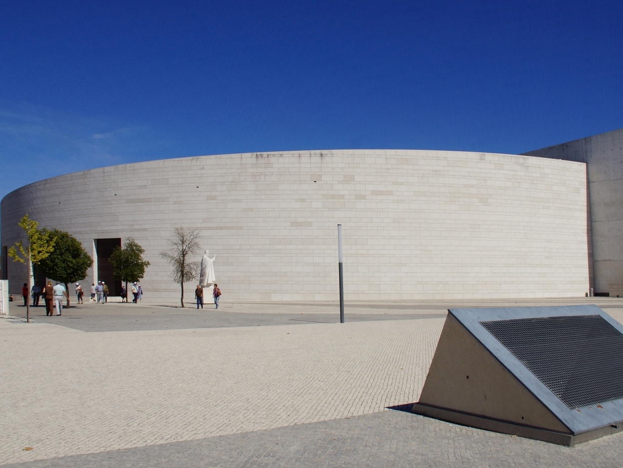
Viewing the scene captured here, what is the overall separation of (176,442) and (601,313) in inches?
207

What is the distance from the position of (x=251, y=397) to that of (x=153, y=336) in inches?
329

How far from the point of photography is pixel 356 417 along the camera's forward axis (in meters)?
5.75

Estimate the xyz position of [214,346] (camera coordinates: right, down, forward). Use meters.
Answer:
(-2.15, 2.50, 11.98)

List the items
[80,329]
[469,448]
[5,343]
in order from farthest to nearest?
[80,329], [5,343], [469,448]

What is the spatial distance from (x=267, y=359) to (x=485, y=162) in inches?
1280

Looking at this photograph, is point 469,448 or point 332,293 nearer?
point 469,448

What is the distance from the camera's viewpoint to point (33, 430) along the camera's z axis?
18.1 feet

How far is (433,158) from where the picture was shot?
124 ft

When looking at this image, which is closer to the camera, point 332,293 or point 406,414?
point 406,414

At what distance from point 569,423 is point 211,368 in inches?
237

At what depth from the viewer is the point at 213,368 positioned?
29.7ft

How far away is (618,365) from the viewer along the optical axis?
5.58 m

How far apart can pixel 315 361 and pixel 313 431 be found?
14.4 ft

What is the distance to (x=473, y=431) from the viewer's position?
5.07 meters

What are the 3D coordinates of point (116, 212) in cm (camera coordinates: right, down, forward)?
(-1422, -156, 3980)

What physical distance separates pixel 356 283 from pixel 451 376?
1223 inches

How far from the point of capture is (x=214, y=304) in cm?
3203

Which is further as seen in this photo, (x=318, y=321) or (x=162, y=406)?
(x=318, y=321)

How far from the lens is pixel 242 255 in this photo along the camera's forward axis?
1460 inches

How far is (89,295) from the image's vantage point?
41.0 m

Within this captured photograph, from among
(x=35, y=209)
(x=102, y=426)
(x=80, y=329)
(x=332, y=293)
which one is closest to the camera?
(x=102, y=426)

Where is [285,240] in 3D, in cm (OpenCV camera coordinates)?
(-178, 45, 3671)
